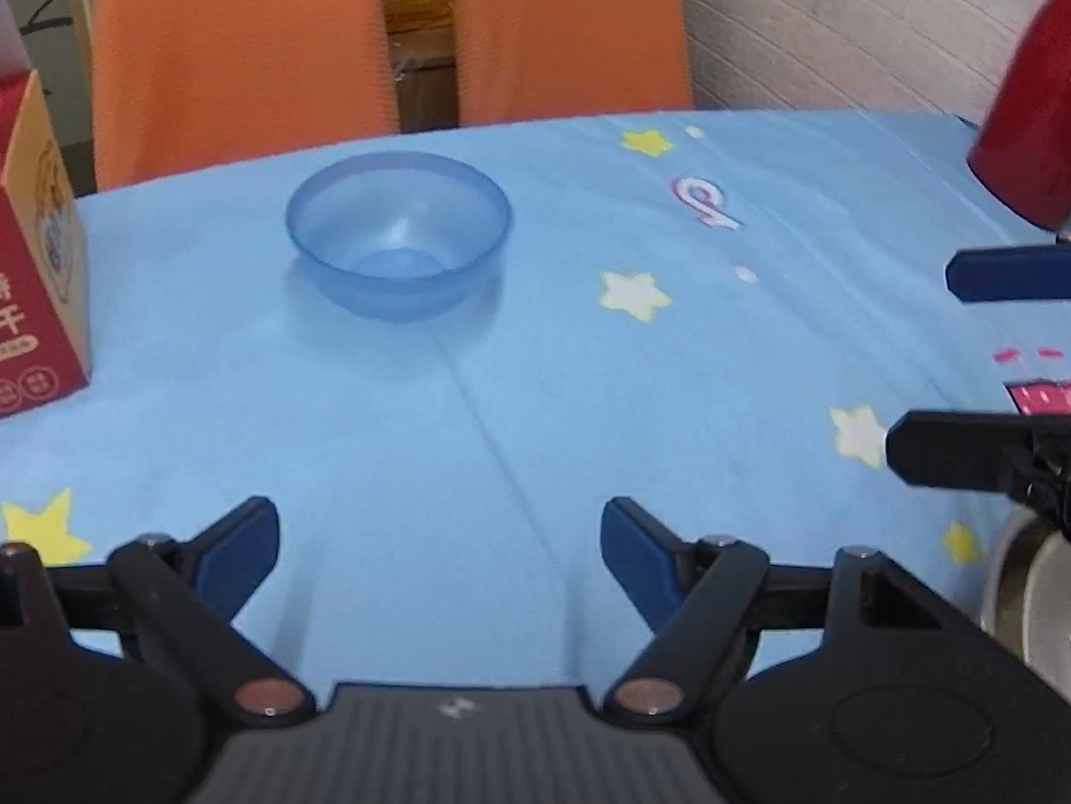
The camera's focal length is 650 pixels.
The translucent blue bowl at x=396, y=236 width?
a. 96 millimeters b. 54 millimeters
a. 96 millimeters
